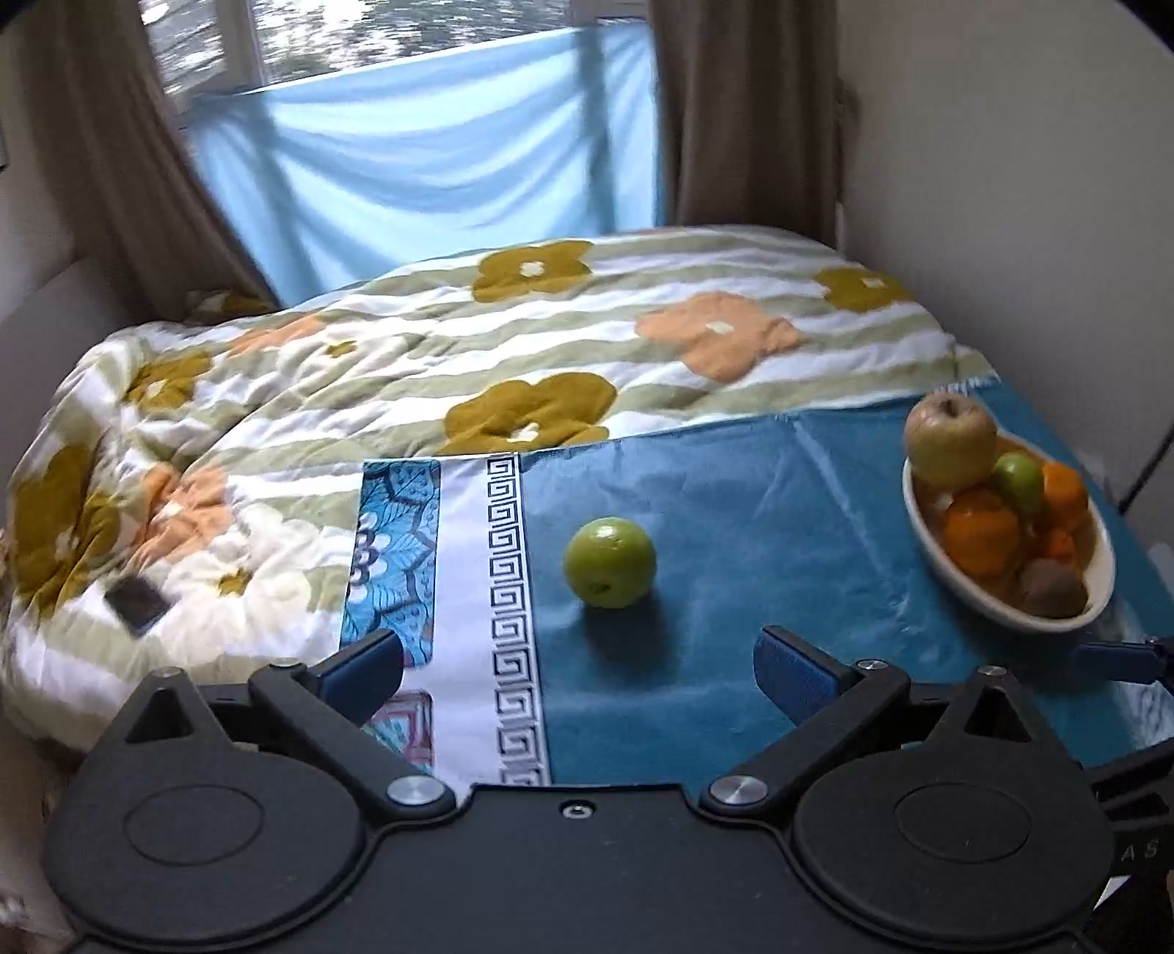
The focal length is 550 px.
Question: The green apple located at (609, 561) — how wide is it in reality? (in millimeters)
Answer: The green apple located at (609, 561) is roughly 55mm across.

Question: For this photo, is the green apple located at (609, 561) or the flowered duvet located at (197, 461) closer to the camera?
Answer: Between the green apple located at (609, 561) and the flowered duvet located at (197, 461), the one closer to the camera is the green apple.

